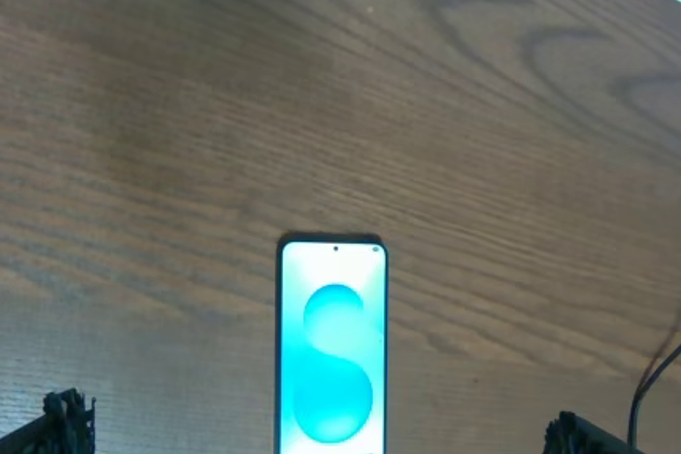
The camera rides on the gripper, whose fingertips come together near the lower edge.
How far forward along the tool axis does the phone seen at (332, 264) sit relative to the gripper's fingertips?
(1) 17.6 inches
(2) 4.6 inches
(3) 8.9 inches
3

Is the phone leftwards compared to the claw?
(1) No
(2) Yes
1

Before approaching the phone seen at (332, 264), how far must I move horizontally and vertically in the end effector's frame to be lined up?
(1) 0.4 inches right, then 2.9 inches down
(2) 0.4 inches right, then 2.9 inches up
1

